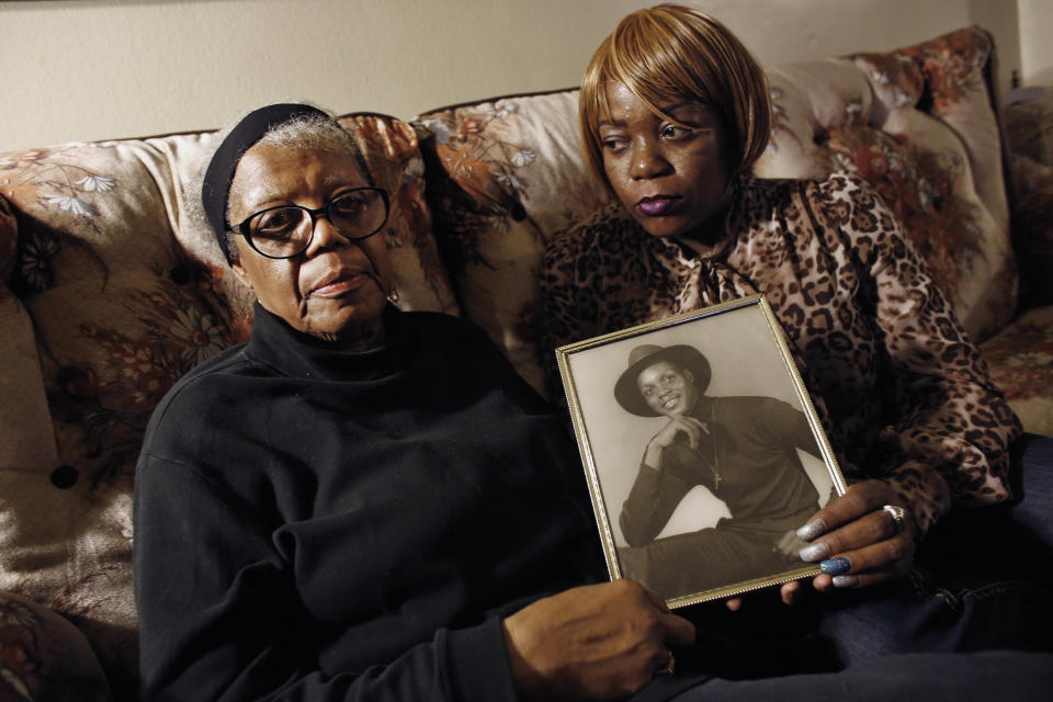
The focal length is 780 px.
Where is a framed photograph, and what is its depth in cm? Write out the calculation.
Location: (699, 451)
Edges: (661, 321), (740, 591)
Size in the image = √((740 − 661)² + (591 − 321)²) = 281 px
True size ≈ 25.3 cm
Distance from the camera = focal length × true size / size in the image = 780 × 25.3 / 281 = 70.2 cm
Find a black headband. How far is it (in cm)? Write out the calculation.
Location: (236, 151)
Edges: (205, 215), (284, 103)
Size in the image = √((284 − 205)² + (215 − 103)²) = 137 px
True size ≈ 13.2 cm
Distance from the camera = focal length × true size / size in the image = 780 × 13.2 / 137 = 75.2 cm
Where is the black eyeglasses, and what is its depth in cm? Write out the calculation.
Location: (301, 222)
Edges: (245, 238), (389, 205)
Size in the image = √((389 − 245)² + (238 − 205)²) = 148 px
True size ≈ 13.8 cm
Distance from the camera = focal length × true size / size in the image = 780 × 13.8 / 148 = 72.7 cm
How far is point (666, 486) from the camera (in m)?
0.688
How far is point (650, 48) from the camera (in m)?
0.832
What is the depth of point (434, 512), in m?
0.678
